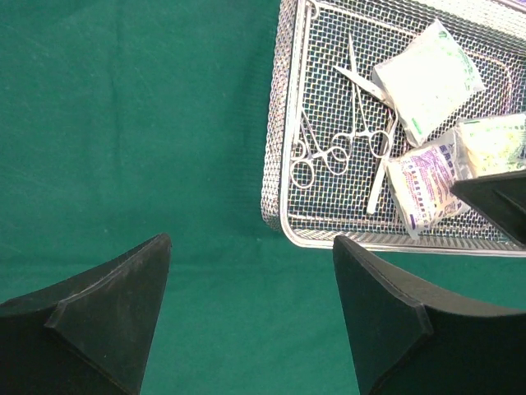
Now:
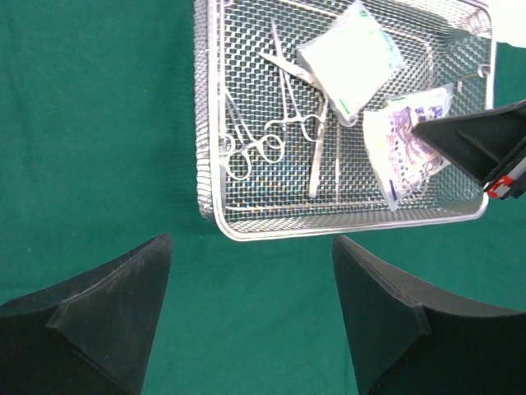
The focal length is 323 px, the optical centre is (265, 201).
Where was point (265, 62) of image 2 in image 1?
[338, 75]
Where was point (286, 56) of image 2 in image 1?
[359, 71]
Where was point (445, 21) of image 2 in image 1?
out of view
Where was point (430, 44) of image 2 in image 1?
[510, 68]
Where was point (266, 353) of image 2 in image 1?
[308, 367]
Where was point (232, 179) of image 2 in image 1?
[295, 187]
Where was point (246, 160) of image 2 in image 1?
[310, 169]
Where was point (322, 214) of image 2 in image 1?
[380, 232]
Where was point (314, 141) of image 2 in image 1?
[379, 157]
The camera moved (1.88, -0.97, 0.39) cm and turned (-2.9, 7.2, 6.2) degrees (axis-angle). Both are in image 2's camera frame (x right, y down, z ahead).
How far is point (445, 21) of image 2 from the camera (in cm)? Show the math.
Match in image 1: out of view, so can't triangulate
Estimated depth ≈ 41.1 cm
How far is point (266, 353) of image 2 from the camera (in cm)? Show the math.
Match in image 1: (308, 367)
Lens distortion: small
Corrected for the turn = (308, 367) rotated by (2.9, -7.2, -6.2) degrees = (283, 342)
Disparity in x = 283 − 266 = 17 px
Pixels from centre = 283 − 265 = 18 px
Depth = (focal length × move right − pixels from centre × move ahead) ÷ disparity = (323 × 1.88 − 18 × 0.39) ÷ 17 = (607.24 − 7.02) ÷ 17 = 600.22 ÷ 17 = 35.3 cm
